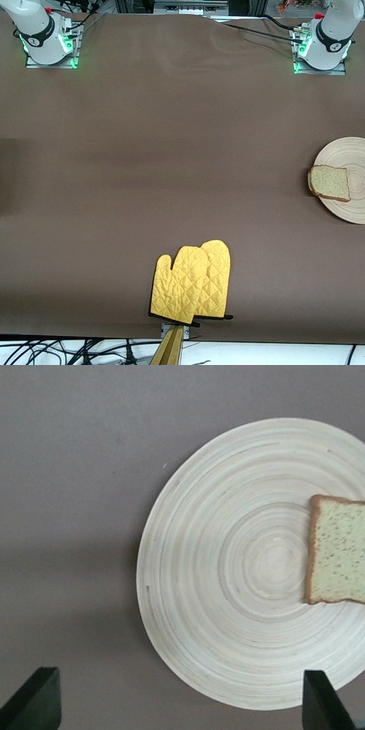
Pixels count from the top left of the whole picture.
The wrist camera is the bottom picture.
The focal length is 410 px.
Input: lateral delta fingertips to the untouched plate seen at x=227, y=571
A) right 3 cm
B) left 3 cm
Output: A) right 3 cm
Input: Along the line the hand is pointing, how far ahead of the fingertips does the untouched plate seen at x=227, y=571 lie?
A) 26 cm
B) 57 cm
Output: A) 26 cm
